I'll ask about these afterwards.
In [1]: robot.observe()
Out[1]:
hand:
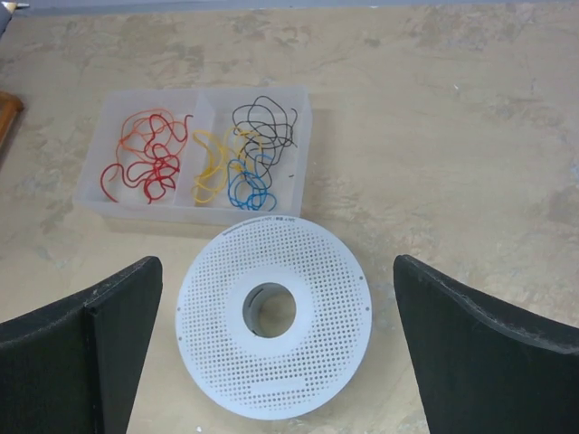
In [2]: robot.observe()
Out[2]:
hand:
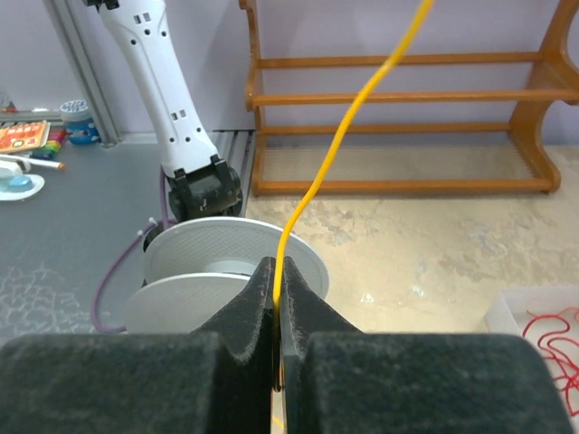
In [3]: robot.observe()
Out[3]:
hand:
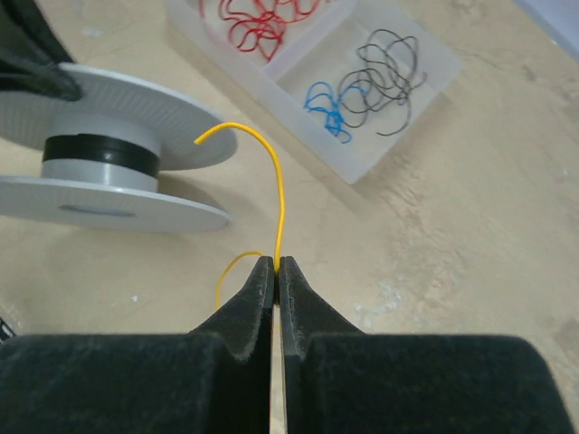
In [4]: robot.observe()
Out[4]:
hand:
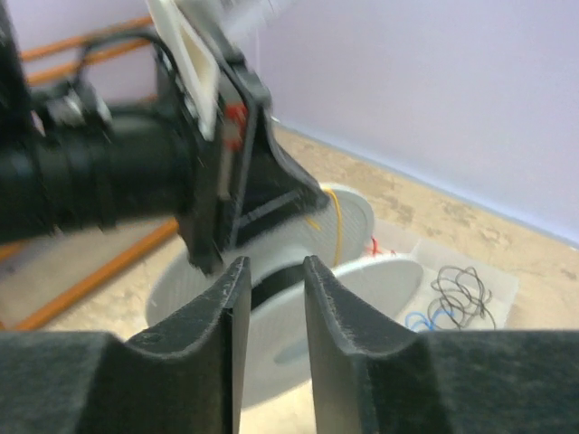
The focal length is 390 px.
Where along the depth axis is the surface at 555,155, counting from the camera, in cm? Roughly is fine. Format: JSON {"result_cm": 65}
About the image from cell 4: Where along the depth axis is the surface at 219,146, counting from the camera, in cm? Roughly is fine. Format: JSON {"result_cm": 15}
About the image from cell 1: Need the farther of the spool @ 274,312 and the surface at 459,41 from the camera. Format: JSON {"result": "surface at 459,41"}
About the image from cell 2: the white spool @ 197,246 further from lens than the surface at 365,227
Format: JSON {"result": false}
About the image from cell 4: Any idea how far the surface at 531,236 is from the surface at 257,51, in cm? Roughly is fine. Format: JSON {"result_cm": 70}
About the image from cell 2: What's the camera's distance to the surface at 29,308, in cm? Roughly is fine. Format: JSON {"result_cm": 51}
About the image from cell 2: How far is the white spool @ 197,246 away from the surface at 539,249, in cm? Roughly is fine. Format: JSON {"result_cm": 49}
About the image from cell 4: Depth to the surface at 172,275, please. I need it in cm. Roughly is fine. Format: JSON {"result_cm": 24}
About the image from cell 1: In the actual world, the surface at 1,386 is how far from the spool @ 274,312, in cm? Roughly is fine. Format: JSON {"result_cm": 39}
